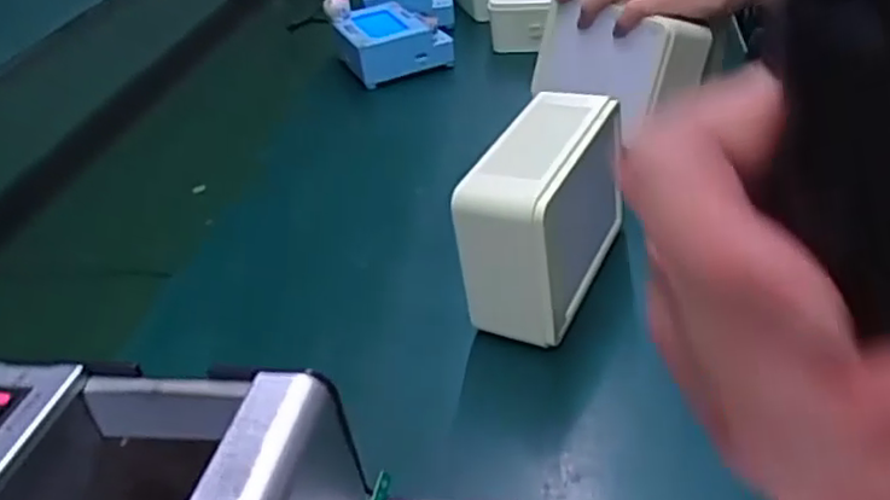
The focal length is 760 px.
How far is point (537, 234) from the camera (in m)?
0.443
